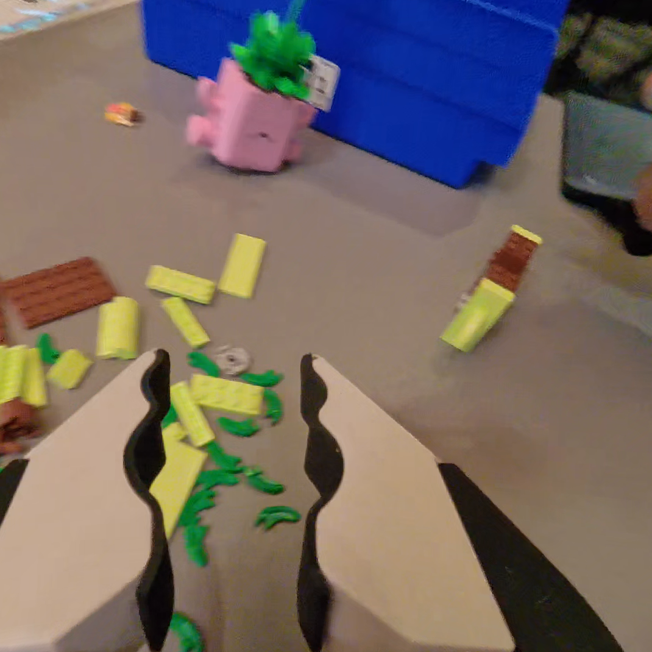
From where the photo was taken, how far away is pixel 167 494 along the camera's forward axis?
178 mm

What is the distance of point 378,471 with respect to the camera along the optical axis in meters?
0.09

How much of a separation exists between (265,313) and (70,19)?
13.27 inches

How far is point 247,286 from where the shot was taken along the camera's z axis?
0.27 m

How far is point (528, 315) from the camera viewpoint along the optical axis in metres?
0.33

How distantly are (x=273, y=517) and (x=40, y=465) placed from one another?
122mm

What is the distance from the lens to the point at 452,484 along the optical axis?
9.0 cm

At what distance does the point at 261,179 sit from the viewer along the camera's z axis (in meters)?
0.34

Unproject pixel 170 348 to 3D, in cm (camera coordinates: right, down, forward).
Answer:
(-7.7, 1.2, 23.1)

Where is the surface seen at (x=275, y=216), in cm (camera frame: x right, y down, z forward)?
(-3.6, -6.5, 32.3)

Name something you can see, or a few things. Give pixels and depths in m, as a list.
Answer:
- grey tabletop (14,180): 0.278 m

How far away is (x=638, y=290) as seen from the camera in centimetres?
37.6

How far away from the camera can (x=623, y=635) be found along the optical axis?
0.20 metres

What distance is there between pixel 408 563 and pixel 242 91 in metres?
0.29
